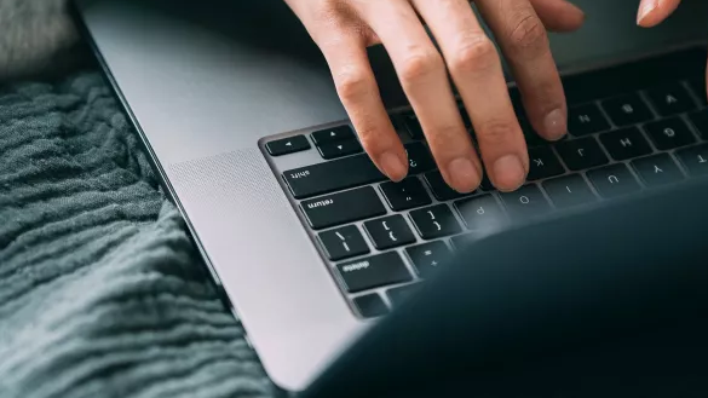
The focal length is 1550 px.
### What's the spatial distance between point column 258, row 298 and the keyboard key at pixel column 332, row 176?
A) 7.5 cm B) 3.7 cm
A

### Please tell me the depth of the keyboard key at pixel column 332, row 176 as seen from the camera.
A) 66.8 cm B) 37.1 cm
A

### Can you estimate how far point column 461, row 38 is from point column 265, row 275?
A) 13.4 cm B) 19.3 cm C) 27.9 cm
A

